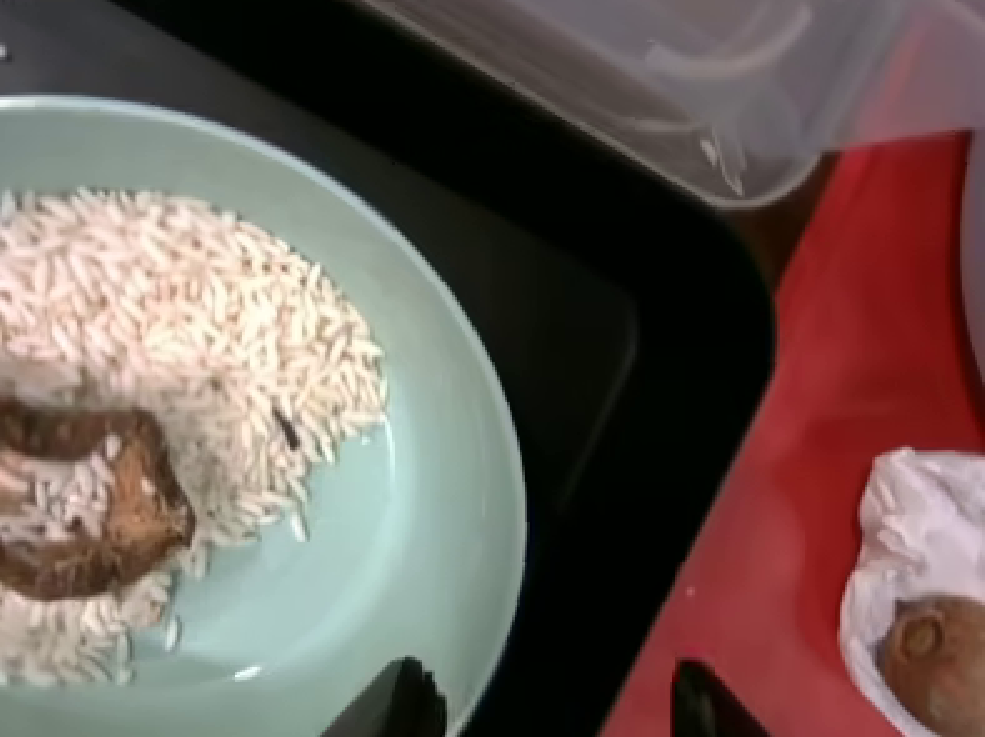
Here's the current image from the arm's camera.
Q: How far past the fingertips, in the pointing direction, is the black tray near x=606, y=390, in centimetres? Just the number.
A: 9.1
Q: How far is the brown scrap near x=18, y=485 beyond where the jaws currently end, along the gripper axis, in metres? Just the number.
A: 0.029
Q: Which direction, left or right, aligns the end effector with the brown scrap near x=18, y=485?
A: left
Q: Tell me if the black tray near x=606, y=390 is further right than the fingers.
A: Yes
